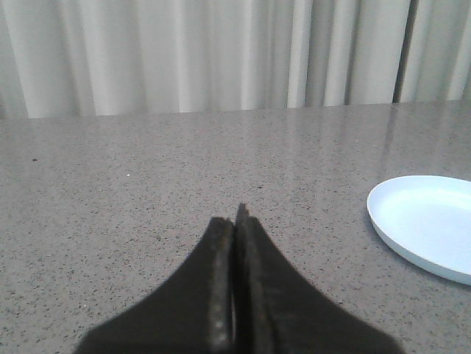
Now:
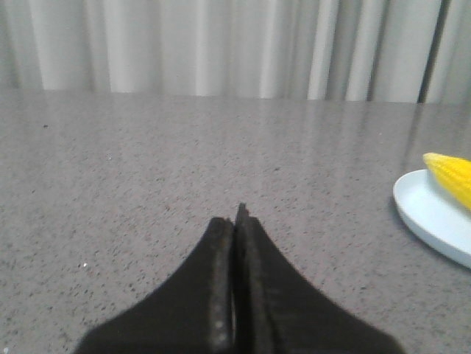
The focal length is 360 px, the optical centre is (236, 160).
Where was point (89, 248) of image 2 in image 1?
[87, 287]
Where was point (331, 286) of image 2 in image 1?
hidden
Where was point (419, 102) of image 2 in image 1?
[394, 103]
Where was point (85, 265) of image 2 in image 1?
[85, 305]
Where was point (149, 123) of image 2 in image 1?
[136, 147]
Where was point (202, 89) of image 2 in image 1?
[185, 105]
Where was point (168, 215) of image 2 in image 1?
[160, 246]
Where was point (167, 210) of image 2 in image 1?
[158, 241]
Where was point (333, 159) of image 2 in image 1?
[313, 172]
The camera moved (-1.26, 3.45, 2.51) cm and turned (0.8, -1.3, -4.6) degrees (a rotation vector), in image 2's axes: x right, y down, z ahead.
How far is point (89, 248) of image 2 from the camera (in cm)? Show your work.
Match in image 1: (87, 287)
Lens distortion: small
With the camera's turn undone = (87, 287) rotated by (-0.8, 1.3, 4.6) degrees = (86, 279)
Parallax in y = 279 − 248 = 31 px
Pixels from centre = 279 − 160 = 119 px
Depth = (focal length × move down − pixels from centre × move ahead) / parallax = (360 × 3.45 − 119 × 2.51) / 31 = (1242 − 298.69) / 31 = 943.31 / 31 = 30.4 cm
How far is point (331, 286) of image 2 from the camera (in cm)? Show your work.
Match in image 1: hidden, so can't triangulate
Estimated depth ≈ 27.8 cm
